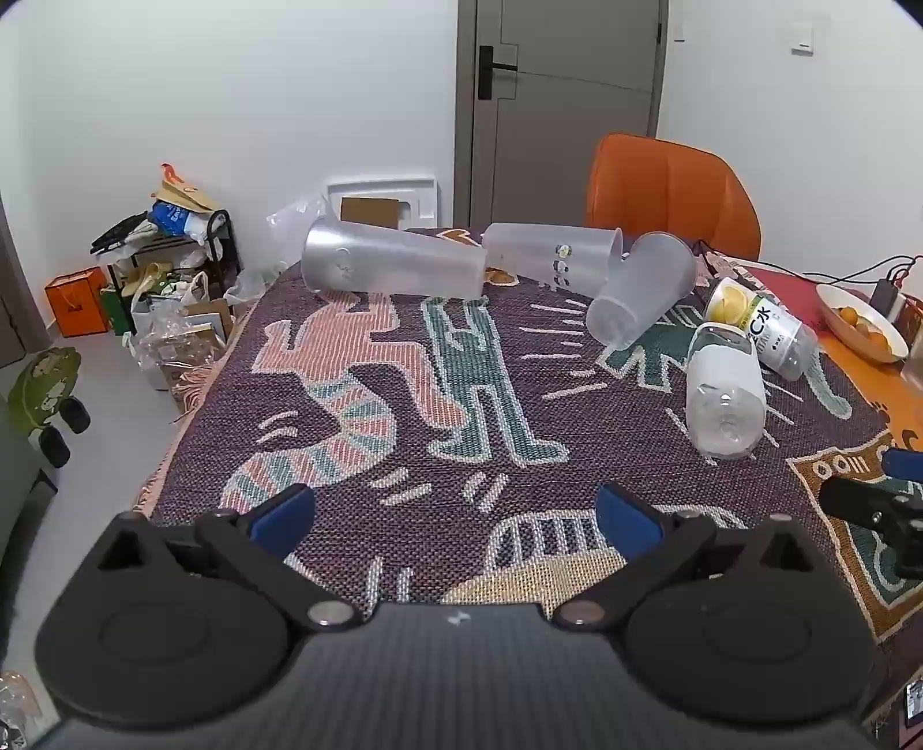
How wide does the hand have to open to take the tall cup seen at (347, 256)? Say it as you would aloud.

Six centimetres.

The patterned cloth is how far from the camera? Say it as you would aloud.

Twenty-nine centimetres.

How far back from the lens is the tall cup seen at (347, 256)? Say it as you would aloud.

Thirty-nine centimetres.

